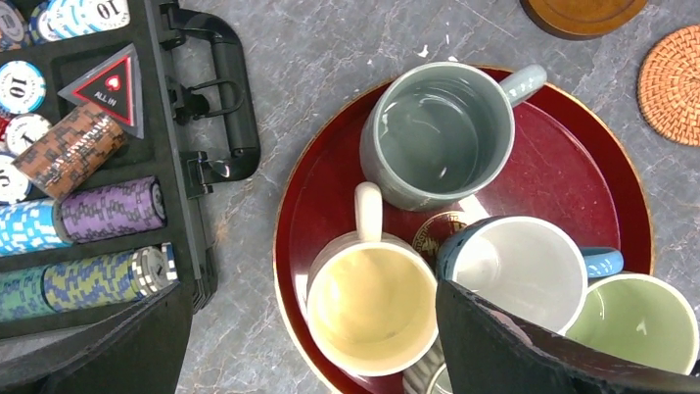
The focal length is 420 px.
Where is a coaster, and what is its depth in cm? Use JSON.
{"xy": [683, 69], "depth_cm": 34.4}
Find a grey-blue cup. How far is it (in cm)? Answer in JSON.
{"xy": [439, 131], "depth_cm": 35.4}
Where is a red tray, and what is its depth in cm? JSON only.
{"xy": [568, 181], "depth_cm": 35.4}
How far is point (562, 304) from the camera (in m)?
0.265
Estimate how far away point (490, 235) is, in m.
0.328
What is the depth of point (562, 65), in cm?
35.4
